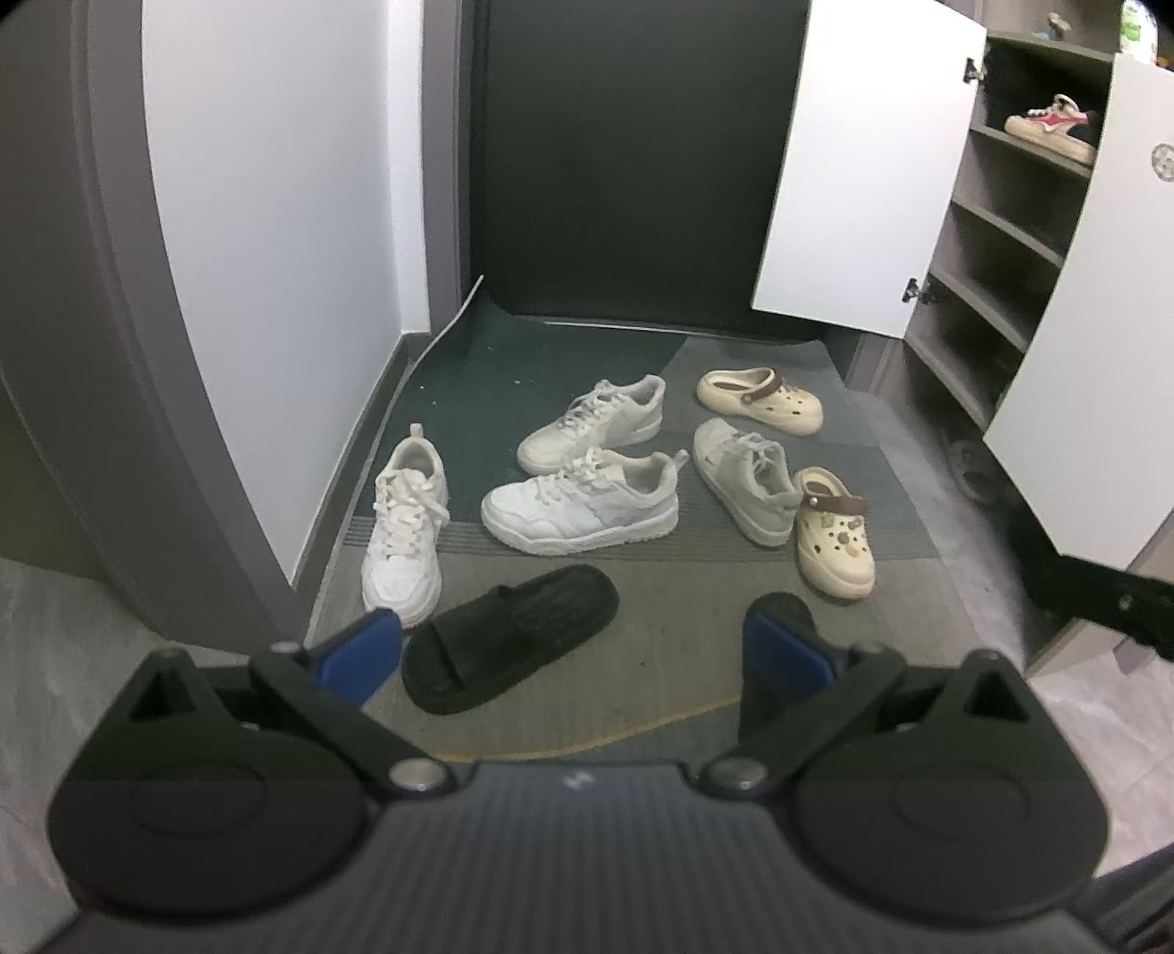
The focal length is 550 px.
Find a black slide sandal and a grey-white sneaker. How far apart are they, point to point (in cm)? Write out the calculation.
Black slide sandal: pixel (486, 643), depth ≈ 60.2 cm
Grey-white sneaker: pixel (743, 468), depth ≈ 79.8 cm
Offset across the image ≈ 40.9 cm
Depth offset = 79.8 − 60.2 = 19.6 cm
Distance = √(offset across the image² + depth offset²) = √(40.9² + 19.6²) = 45.4 cm
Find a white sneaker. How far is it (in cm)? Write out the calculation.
Location: (613, 415)
Edge pixels: (518, 447), (663, 396)
Apparent size = √((663 − 518)² + (447 − 396)²) = 154 px
Actual size ≈ 26.3 cm
Depth = focal length × actual size ÷ apparent size = 550 × 26.3 ÷ 154 = 93.9 cm
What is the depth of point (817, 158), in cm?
81.7
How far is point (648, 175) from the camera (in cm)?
102.5
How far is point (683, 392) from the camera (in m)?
1.09
